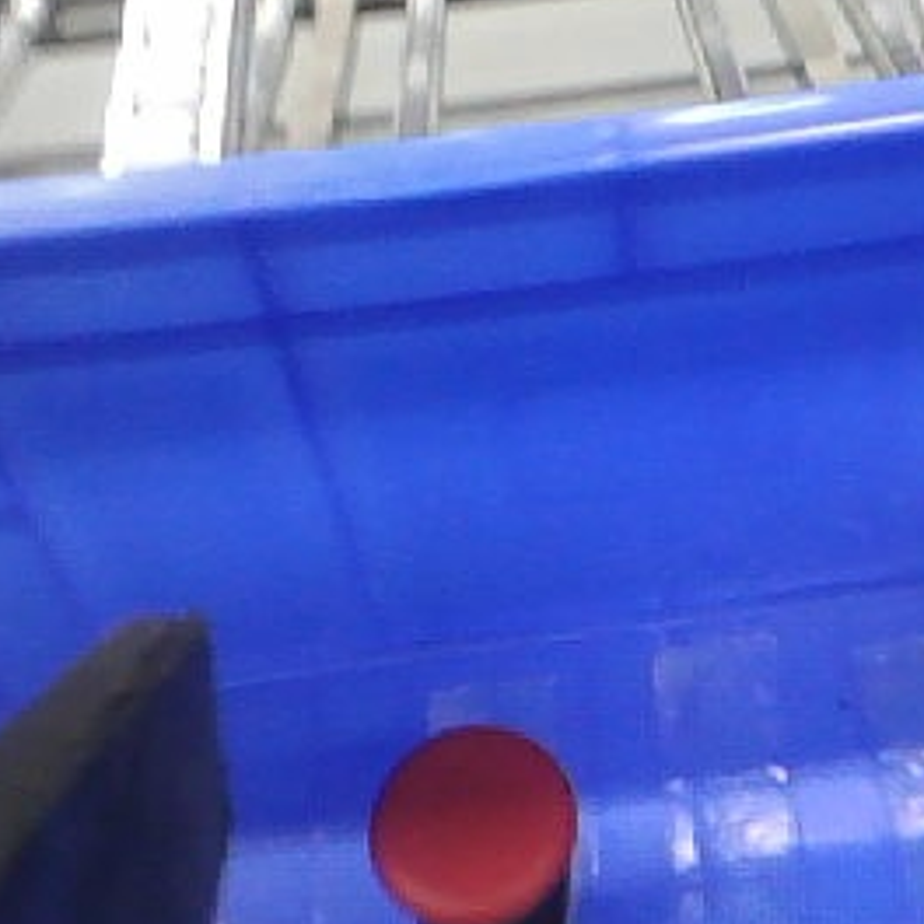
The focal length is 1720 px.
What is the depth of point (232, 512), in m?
0.376
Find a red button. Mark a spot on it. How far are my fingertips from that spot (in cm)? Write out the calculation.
Where the fingertips would meet: pixel (670, 723), depth ≈ 11.7 cm
Red button: pixel (477, 813), depth ≈ 32.6 cm
Ahead = object depth - fingertip depth = 32.6 - 11.7 = 20.9 cm
Right of the fingertips ≈ -3.1 cm
Down from the fingertips ≈ 7.4 cm
Total distance = sqrt(ahead^2 + right^2 + down^2) = sqrt(20.9^2 + (-3.1)^2 + 7.4^2) = 22.4 cm
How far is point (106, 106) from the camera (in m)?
0.606
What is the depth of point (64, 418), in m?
0.348
